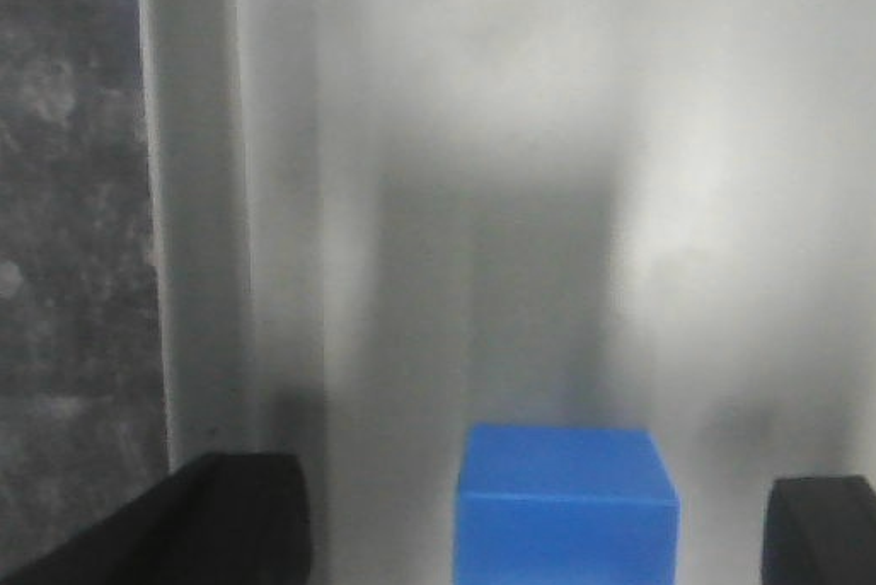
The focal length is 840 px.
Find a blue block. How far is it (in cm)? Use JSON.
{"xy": [566, 521], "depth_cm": 13.0}
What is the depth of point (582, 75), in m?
0.15
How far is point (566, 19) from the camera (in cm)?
14.9
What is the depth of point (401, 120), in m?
0.15
